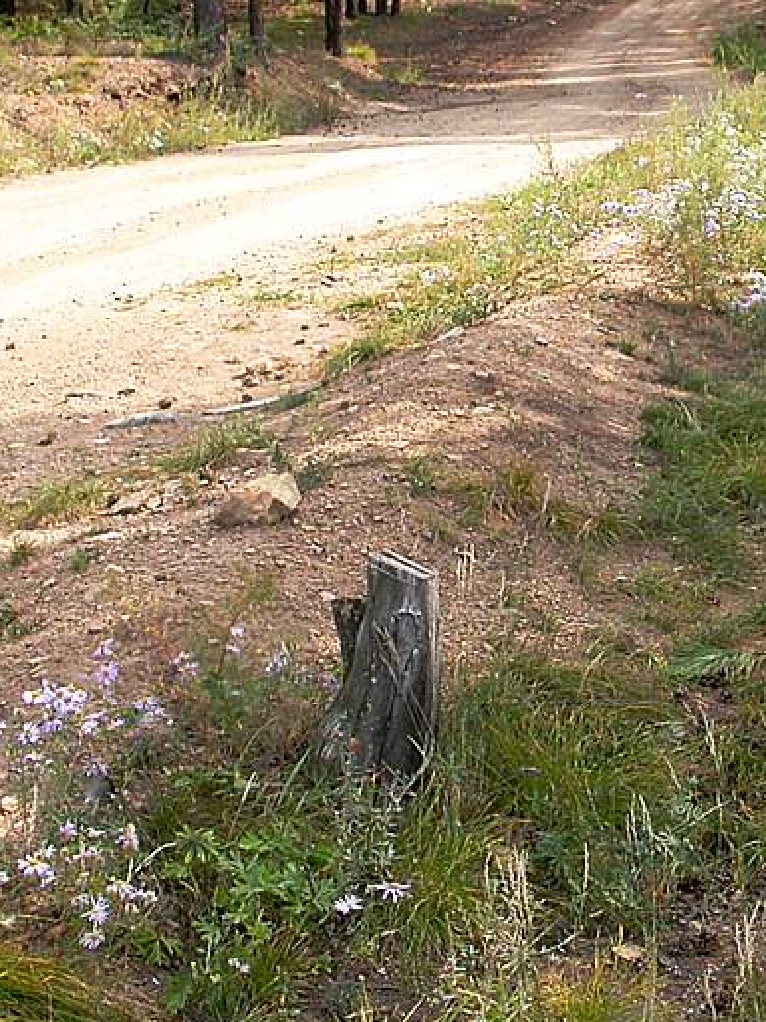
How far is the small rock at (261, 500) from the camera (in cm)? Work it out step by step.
Edges: (212, 516), (301, 493)
Physical span ≈ 29.3 cm
Span in pixels = sqrt((301 - 212)^2 + (516 - 493)^2) = 92 px
Focal length ≈ 1600 px
Distance = focal length * physical span / span in pixels = 1600 * 29.3 / 92 = 509.6 cm
